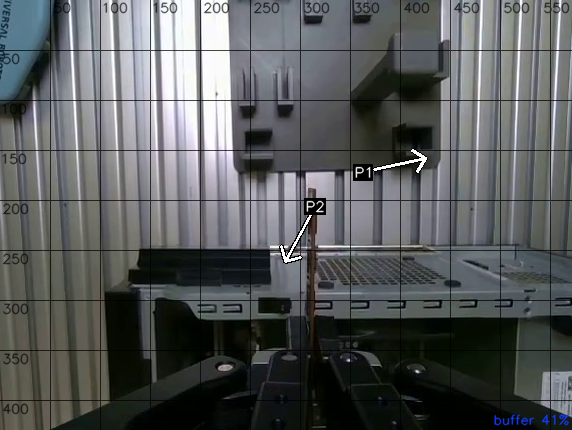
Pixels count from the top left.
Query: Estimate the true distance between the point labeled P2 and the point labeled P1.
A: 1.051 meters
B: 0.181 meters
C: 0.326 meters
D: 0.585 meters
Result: B
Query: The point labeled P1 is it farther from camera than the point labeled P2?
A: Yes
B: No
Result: A
